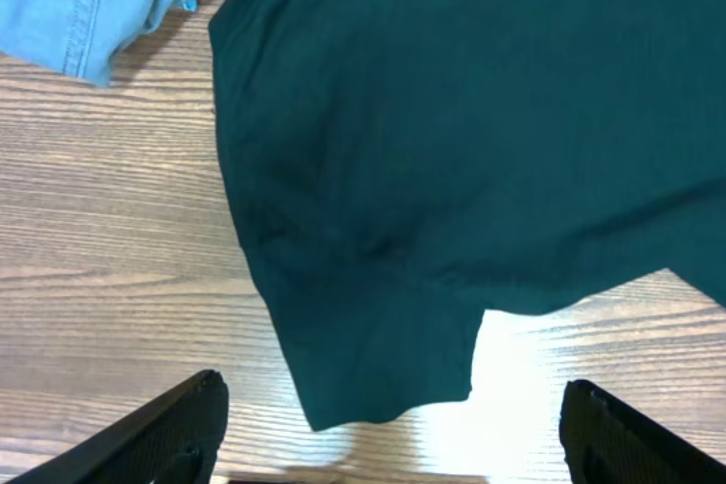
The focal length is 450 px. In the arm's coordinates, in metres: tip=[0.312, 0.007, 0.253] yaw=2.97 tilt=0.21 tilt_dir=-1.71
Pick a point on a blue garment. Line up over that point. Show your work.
Blue garment: pixel (63, 29)
Going straight down, the gripper lands at: (397, 201)
Gap right in the image ~ -0.187 m
Gap up in the image ~ 0.108 m
Image right, in the arm's axes = (cos(yaw), sin(yaw)) = (cos(2.97), sin(2.97)) = (-0.985, 0.171)
Image up, in the arm's axes = (-sin(yaw), cos(yaw)) = (-0.171, -0.985)
Move = gap right * image right + gap up * image up = -0.187 * (-0.985, 0.171) + 0.108 * (-0.171, -0.985) = (0.166, -0.138) m
New position = tip + move = (0.312, 0.007) + (0.166, -0.138) = (0.478, -0.131) m
Distance to move = sqrt(0.166**2 + (-0.138)**2) = 0.216 m
Already lined up (within 0.02 m)? 0.216 >= 0.02, so no
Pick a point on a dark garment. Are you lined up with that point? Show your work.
Dark garment: pixel (502, 148)
Going straight down, the gripper lands at: (397, 201)
Gap right in the image ~ 0.079 m
Gap up in the image ~ 0.041 m
Image right, in the arm's axes = (cos(yaw), sin(yaw)) = (cos(2.97), sin(2.97)) = (-0.985, 0.171)
Image up, in the arm's axes = (-sin(yaw), cos(yaw)) = (-0.171, -0.985)
Move = gap right * image right + gap up * image up = 0.079 * (-0.985, 0.171) + 0.041 * (-0.171, -0.985) = (-0.085, -0.027) m
New position = tip + move = (0.312, 0.007) + (-0.085, -0.027) = (0.227, -0.020) m
Distance to move = sqrt((-0.085)**2 + (-0.027)**2) = 0.089 m
Lined up (within 0.02 m)? 0.089 >= 0.02, so no
